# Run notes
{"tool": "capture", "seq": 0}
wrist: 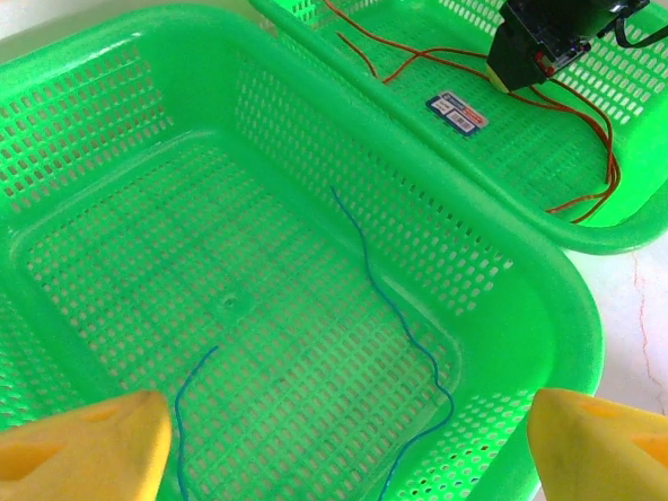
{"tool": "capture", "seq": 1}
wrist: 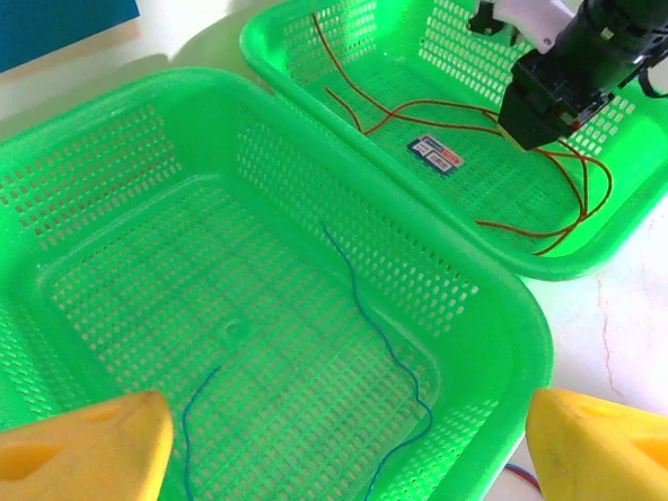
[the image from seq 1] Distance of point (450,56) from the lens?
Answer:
511 millimeters
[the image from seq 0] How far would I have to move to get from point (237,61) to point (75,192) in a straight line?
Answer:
159 millimeters
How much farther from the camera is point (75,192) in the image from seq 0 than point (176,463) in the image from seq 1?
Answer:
46 millimeters
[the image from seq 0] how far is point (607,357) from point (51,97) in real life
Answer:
424 millimeters
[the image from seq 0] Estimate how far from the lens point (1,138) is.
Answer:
287 millimeters
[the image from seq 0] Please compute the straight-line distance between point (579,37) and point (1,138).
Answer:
414 millimeters
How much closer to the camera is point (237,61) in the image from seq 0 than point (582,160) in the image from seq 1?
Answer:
116 millimeters
